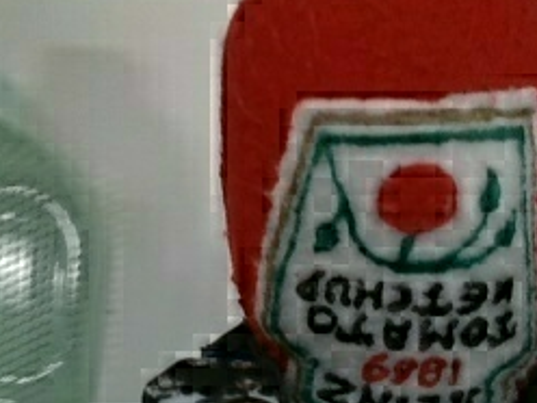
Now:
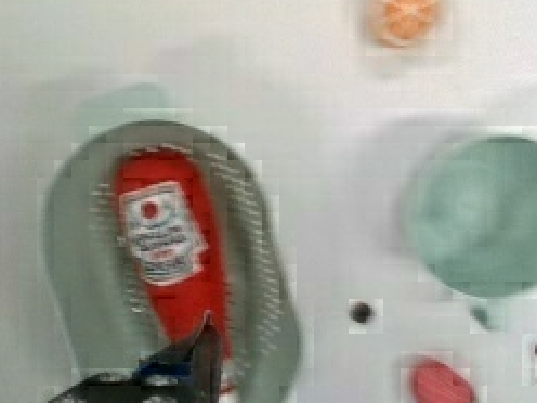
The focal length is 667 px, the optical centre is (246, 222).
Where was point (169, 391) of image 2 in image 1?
on the gripper
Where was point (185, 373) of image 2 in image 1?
on the gripper
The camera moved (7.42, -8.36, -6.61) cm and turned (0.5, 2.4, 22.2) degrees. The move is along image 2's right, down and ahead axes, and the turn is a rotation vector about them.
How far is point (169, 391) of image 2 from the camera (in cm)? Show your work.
Match in image 1: it moves with the camera, so can't triangulate
Depth ~ 11.9 cm
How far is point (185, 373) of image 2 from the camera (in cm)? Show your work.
Match in image 1: it moves with the camera, so can't triangulate
Depth ~ 12.6 cm
